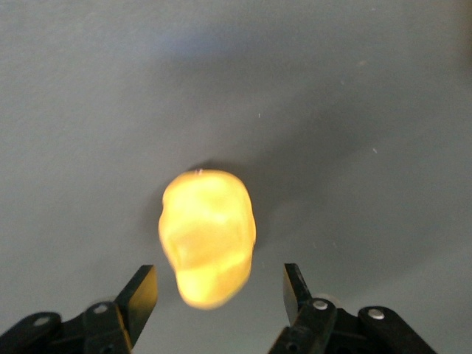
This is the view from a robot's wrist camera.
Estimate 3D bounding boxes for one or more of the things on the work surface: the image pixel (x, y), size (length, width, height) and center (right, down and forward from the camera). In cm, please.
yellow bell pepper: [207, 230], [7.6, 5.8, 5.2], [-1.6, 3.6, 18.8] cm

